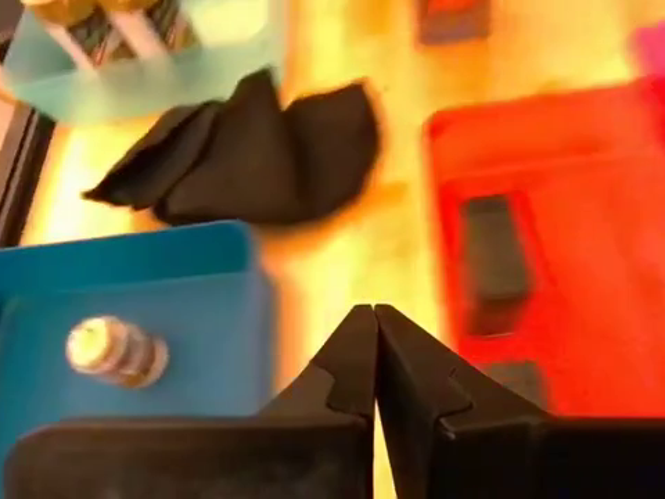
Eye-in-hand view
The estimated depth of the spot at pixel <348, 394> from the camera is 6.3 cm.
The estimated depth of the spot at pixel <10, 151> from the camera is 42.9 cm.
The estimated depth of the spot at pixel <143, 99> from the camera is 40.7 cm.
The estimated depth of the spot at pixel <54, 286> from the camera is 35.6 cm.
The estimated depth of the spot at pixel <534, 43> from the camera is 38.2 cm.
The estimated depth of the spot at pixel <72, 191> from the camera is 41.3 cm.
